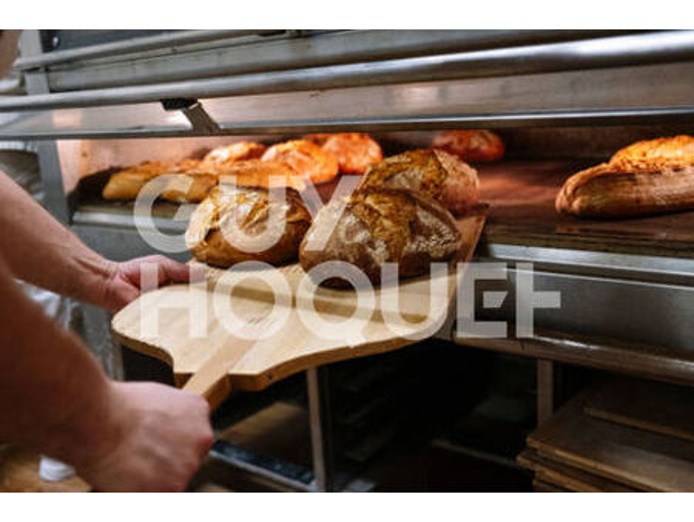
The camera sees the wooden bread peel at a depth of 130 centimetres.
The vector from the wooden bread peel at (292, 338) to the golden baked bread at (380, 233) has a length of 22 centimetres.
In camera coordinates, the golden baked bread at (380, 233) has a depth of 144 centimetres.
